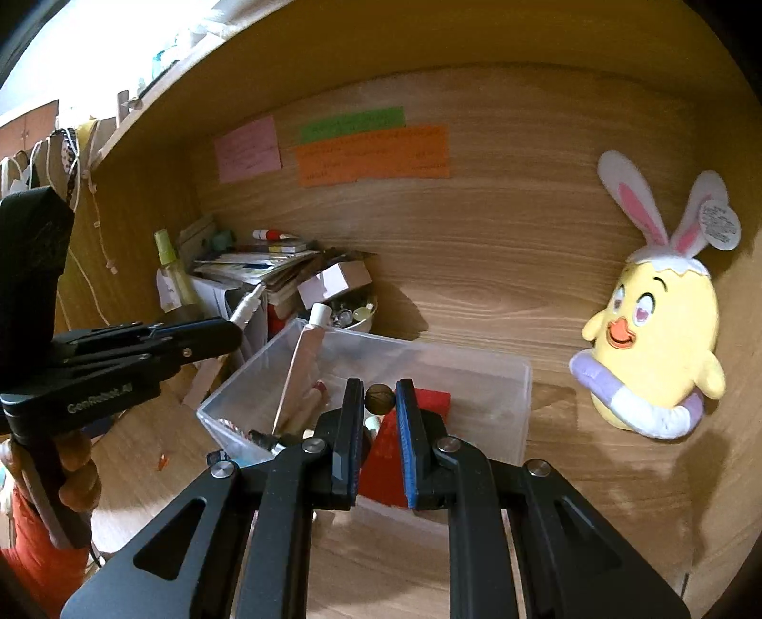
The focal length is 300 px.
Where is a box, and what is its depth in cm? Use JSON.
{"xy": [339, 278], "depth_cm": 34.9}
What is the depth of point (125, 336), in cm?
13.7
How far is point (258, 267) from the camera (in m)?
0.347
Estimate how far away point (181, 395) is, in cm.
30.3
